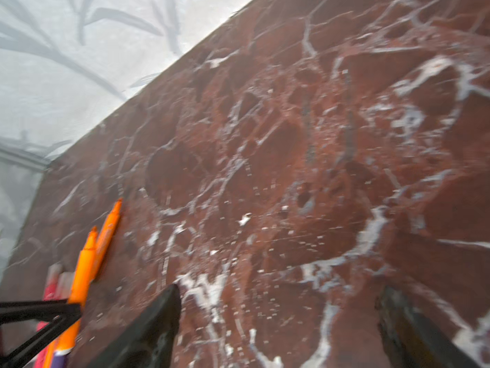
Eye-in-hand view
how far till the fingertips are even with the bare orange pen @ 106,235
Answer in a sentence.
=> The forward offset of the bare orange pen @ 106,235 from the gripper's fingertips along the approach axis is 22.6 cm.
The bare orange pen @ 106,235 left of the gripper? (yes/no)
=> Yes.
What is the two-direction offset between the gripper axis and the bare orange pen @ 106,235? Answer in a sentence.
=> To line the gripper up with the bare orange pen @ 106,235 in its own frame, it should move 26.9 cm to the left and 17.9 cm down.
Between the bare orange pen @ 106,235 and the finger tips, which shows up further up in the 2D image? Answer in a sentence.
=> The bare orange pen @ 106,235 is further up in the 2D image.
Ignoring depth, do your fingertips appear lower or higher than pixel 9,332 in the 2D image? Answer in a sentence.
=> The fingertips are higher in the 2D image.
